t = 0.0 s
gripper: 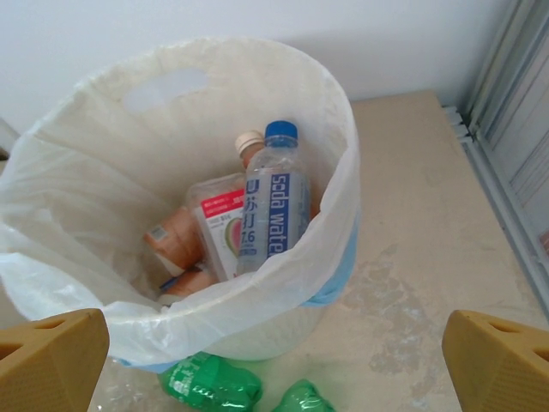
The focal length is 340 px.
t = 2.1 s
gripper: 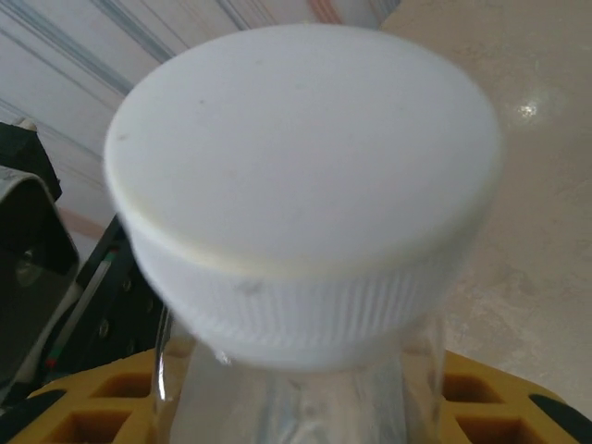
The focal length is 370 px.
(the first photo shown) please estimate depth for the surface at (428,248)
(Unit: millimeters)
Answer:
481
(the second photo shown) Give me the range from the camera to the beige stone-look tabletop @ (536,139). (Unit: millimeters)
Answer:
355
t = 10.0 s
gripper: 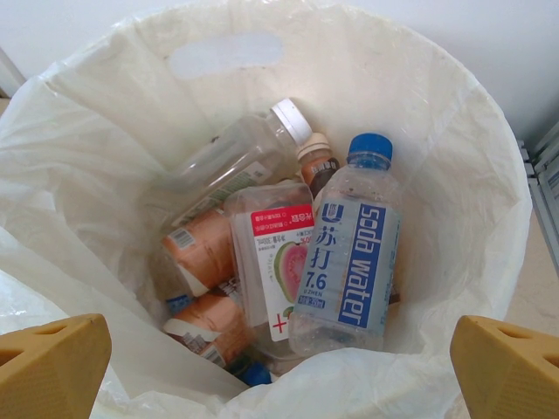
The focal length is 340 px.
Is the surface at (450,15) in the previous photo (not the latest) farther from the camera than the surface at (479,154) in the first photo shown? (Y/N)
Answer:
N
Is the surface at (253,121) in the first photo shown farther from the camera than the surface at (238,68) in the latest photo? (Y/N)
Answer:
Y
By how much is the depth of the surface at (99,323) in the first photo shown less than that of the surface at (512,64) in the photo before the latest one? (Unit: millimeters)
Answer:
313
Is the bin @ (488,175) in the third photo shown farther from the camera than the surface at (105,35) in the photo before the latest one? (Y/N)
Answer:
N
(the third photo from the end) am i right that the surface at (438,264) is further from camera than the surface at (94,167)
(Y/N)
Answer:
Y
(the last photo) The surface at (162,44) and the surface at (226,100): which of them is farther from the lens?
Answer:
surface at (226,100)
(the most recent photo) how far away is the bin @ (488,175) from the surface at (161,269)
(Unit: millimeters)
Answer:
283
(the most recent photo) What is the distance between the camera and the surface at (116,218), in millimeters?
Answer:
267
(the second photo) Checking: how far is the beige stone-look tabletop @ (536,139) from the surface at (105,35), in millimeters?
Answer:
517
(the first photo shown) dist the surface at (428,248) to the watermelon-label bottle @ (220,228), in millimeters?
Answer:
320
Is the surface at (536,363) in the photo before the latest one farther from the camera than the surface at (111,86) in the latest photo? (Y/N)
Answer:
Y
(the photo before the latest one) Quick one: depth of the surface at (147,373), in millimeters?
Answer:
72
